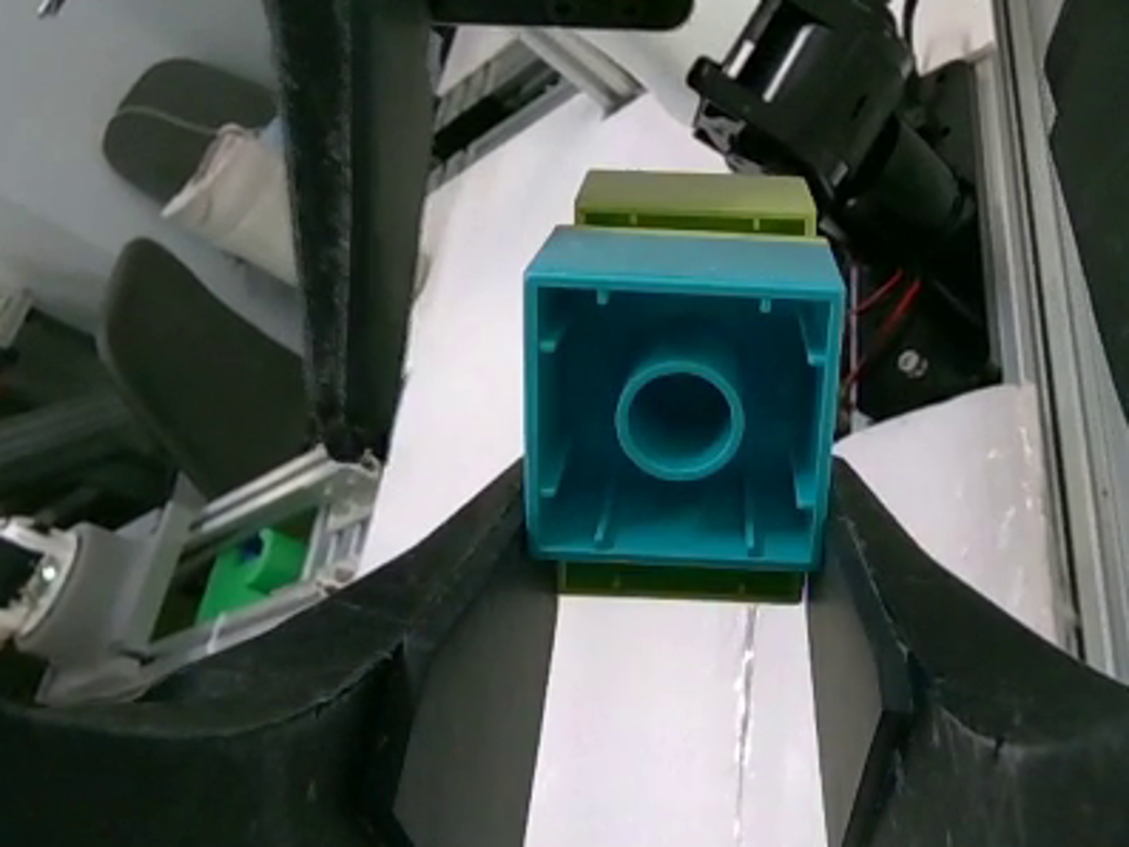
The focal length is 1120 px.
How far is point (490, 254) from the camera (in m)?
0.862
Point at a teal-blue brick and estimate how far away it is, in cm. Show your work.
Position in the image: (681, 351)
Edges: (672, 563), (688, 237)
Apparent size = √((688 - 672)² + (563 - 237)²) = 326 px
Real size ≈ 3.6 cm
Depth = focal length × real size / apparent size = 1120 × 3.6 / 326 = 12.4 cm
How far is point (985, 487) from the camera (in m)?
0.445
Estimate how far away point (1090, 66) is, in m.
0.143
